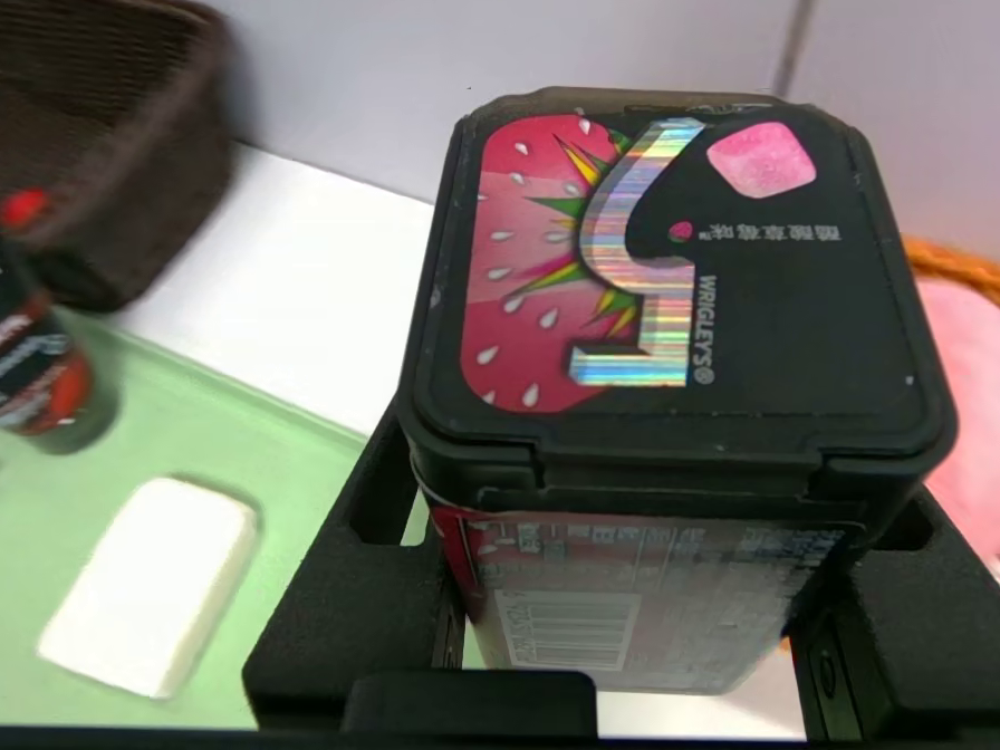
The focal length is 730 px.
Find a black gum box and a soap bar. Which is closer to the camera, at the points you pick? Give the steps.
Black gum box: at (679, 407), depth: about 6.4 cm
Soap bar: at (133, 623), depth: about 29.8 cm
Comparison: 6.4 < 29.8
Closer to the camera: black gum box
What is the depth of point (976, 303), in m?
0.29
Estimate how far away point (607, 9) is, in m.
0.31
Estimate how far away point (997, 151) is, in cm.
29.2
